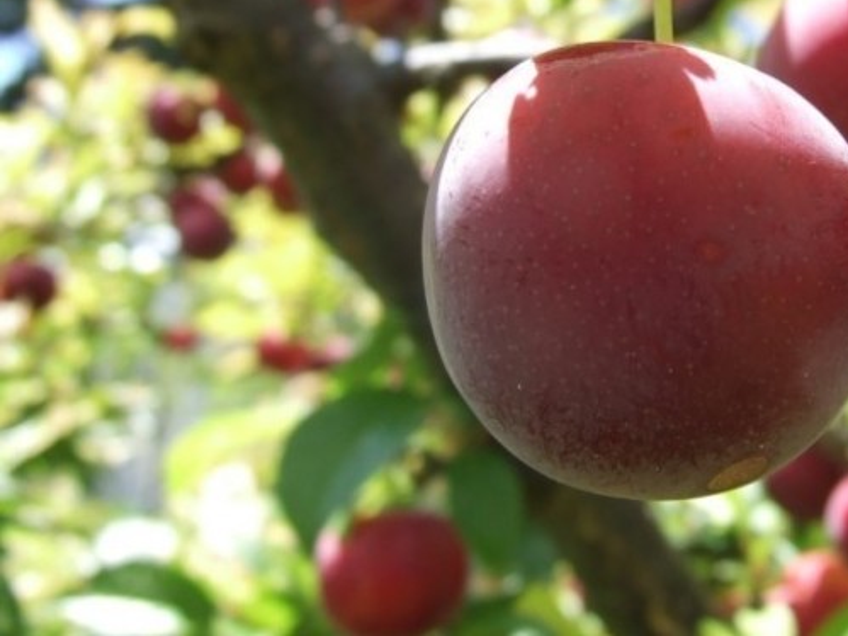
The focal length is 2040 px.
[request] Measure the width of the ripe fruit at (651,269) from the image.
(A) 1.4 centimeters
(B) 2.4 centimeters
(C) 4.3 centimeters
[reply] (C) 4.3 centimeters
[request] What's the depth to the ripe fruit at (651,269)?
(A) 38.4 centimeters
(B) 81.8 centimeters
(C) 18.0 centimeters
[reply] (C) 18.0 centimeters
